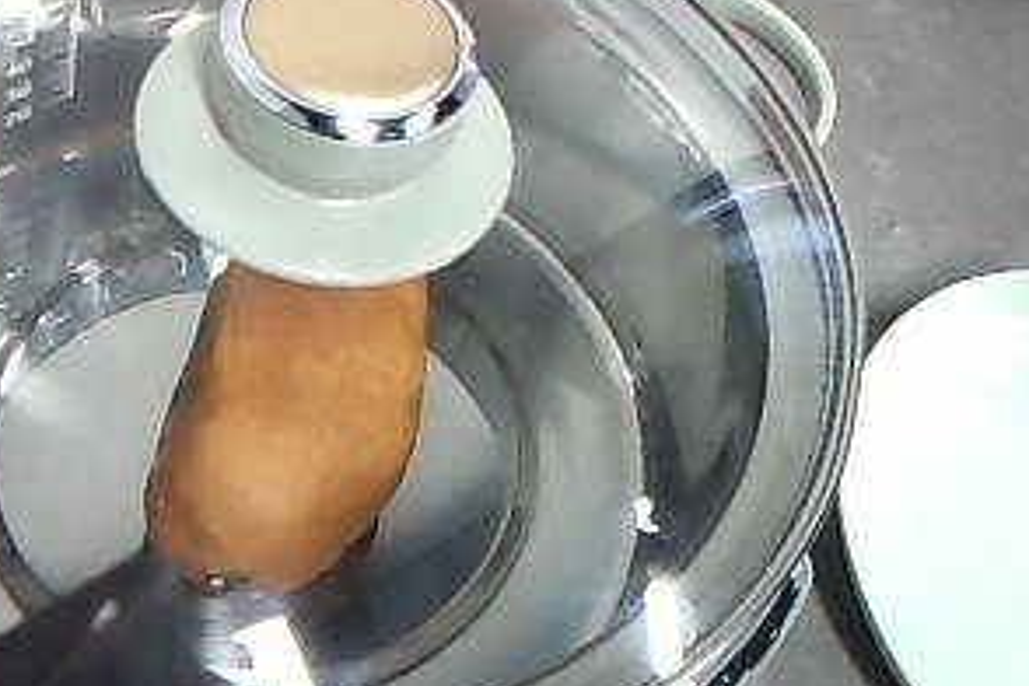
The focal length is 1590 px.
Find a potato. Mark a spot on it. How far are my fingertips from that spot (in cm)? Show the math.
Where the fingertips would meet: at (714, 586), depth ≈ 12.3 cm
Potato: at (295, 432), depth ≈ 34.1 cm
Ahead = object depth - fingertip depth = 34.1 - 12.3 = 21.8 cm
Right of the fingertips ≈ -8.8 cm
Down from the fingertips ≈ 1.9 cm
Total distance = √(ahead² + right² + down²) = √(21.8² + (-8.8)² + 1.9²) = 23.6 cm
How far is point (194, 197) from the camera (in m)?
0.289
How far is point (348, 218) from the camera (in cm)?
29.3
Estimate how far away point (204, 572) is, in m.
0.353
